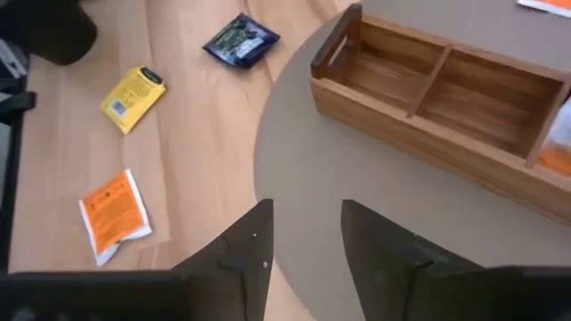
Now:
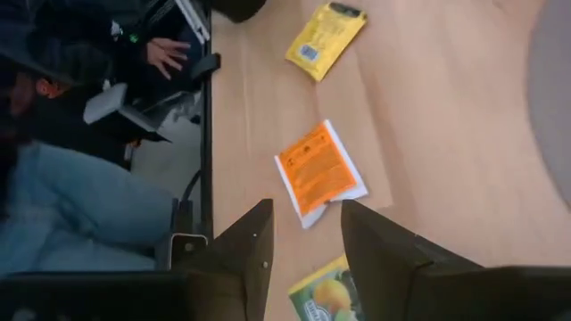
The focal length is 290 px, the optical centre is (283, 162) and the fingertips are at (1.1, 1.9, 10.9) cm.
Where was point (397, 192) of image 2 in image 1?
[173, 231]
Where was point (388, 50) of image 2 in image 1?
[179, 115]
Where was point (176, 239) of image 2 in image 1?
out of view
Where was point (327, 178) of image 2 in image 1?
[122, 220]
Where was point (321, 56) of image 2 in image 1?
[129, 113]
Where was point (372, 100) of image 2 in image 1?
[164, 154]
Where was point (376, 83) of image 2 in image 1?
[168, 141]
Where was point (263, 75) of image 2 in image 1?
[78, 122]
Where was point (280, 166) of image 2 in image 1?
[83, 210]
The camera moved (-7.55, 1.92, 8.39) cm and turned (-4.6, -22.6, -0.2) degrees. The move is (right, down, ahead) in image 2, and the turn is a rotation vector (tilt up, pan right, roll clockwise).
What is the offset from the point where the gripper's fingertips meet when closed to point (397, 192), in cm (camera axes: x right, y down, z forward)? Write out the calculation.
Same point in image 1: (173, 231)
Lens distortion: small
Corrected for the turn = (173, 231) rotated by (4.6, 22.6, 0.2) degrees = (293, 203)
Parallax in x = 293 − 397 = -104 px
Pixels from centre = 293 − 283 = 10 px
Depth = (focal length × move right − pixels from centre × move ahead) ÷ parallax = (290 × (-7.55) − 10 × 8.39) ÷ (-104) = (-2189.5 − 83.9) ÷ (-104) = -2273.4 ÷ (-104) = 21.9 cm
Right of the camera = (x − centre x) × depth ÷ focal length = (397 − 283) × 21.9 ÷ 290 = 8.6 cm
Down from the camera = (y − centre y) × depth ÷ focal length = (192 − 162) × 21.9 ÷ 290 = 2.3 cm
Offset = (right, down, depth) − fingertips = (8.6, 2.3, 21.9) − (1.1, 1.9, 10.9) = (7.5, 0.4, 11.0) cm
Would closing now pinch that exact spot? no
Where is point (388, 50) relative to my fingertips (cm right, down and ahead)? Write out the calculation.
Same point in image 1: (179, 115)
Lens distortion: small
Corrected for the turn = (179, 115) rotated by (4.6, 22.6, 0.2) degrees = (297, 94)
Parallax in x = 297 − 388 = -91 px
Pixels from centre = 297 − 283 = 14 px
Depth = (focal length × move right − pixels from centre × move ahead) ÷ parallax = (290 × (-7.55) − 14 × 8.39) ÷ (-91) = (-2189.5 − 117.46) ÷ (-91) = -2306.96 ÷ (-91) = 25.4 cm
Right of the camera = (x − centre x) × depth ÷ focal length = (388 − 283) × 25.4 ÷ 290 = 9.2 cm
Down from the camera = (y − centre y) × depth ÷ focal length = (50 − 162) × 25.4 ÷ 290 = -9.8 cm
Offset = (right, down, depth) − fingertips = (9.2, -9.8, 25.4) − (1.1, 1.9, 10.9) = (8.1, -11.7, 14.5) cm
Would closing now pinch that exact spot? no
